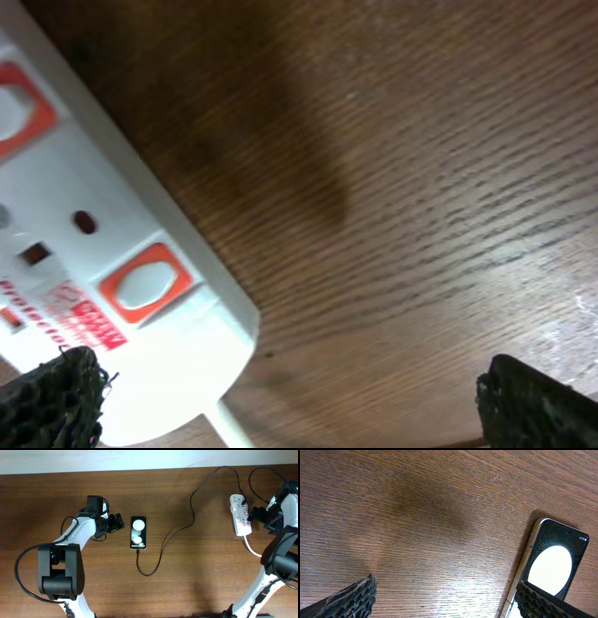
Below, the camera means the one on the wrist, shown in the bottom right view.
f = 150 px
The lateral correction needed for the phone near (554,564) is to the right.
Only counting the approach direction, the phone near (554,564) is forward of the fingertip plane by 1.9 in.
